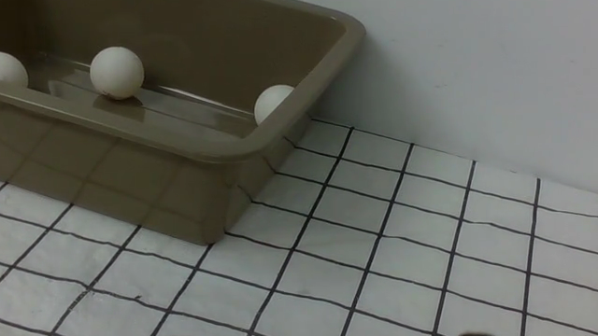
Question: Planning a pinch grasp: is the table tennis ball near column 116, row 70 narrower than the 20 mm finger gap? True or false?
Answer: False.

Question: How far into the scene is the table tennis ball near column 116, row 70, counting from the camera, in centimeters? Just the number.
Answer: 64.1

